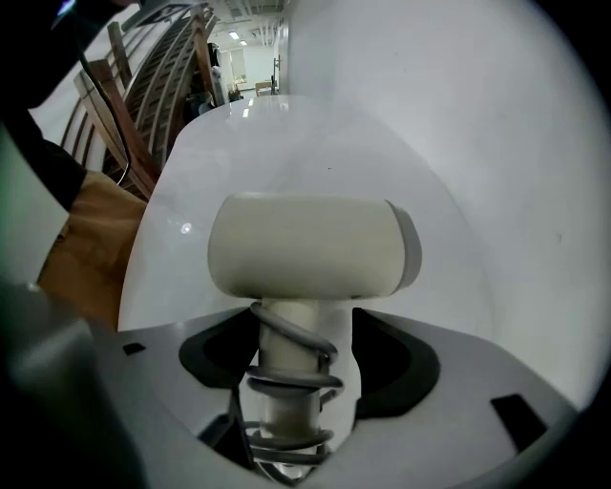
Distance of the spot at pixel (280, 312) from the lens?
7.0 cm

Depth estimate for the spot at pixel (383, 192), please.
20.0 cm

